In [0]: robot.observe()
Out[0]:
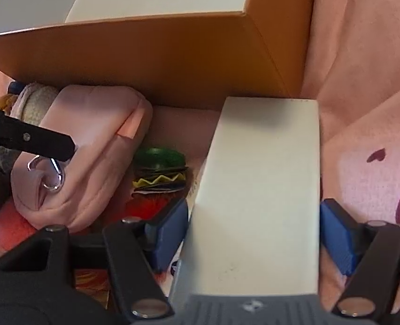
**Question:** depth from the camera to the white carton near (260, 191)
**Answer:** Close to 5.7 in.

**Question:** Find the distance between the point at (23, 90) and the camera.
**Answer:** That's 12.3 in.

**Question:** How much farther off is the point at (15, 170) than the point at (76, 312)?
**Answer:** It's 7.1 in farther away.

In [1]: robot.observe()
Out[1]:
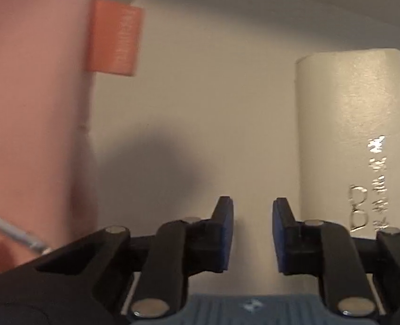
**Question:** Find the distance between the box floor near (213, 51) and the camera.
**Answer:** Close to 8.6 in.

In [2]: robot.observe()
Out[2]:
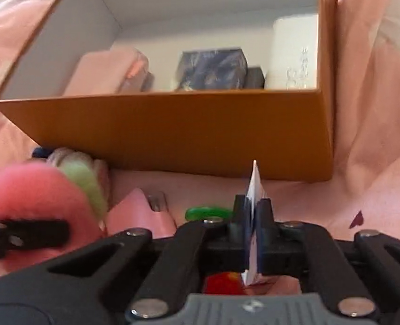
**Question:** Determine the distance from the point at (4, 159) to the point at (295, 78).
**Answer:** 14.3 in or so.

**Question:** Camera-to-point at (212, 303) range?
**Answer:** About 2.3 in.

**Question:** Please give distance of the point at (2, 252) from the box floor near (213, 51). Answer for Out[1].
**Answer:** My estimate is 6.9 in.

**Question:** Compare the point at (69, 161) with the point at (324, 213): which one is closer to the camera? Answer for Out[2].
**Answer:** The point at (324, 213), I think.

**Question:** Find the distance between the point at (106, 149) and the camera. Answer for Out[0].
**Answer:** 9.1 in, roughly.

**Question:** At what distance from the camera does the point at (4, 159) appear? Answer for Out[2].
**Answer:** The point at (4, 159) sits about 16.0 in away.

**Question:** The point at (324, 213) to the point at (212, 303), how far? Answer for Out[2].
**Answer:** Approximately 7.9 in.

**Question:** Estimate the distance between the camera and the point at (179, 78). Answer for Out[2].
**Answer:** The depth is 11.6 in.

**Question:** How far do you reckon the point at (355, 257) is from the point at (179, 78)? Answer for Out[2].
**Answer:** Looks like 9.5 in.

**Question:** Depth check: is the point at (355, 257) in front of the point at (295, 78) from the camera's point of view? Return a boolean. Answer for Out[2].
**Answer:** True

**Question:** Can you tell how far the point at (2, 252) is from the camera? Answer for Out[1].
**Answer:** It's roughly 3.6 in from the lens.

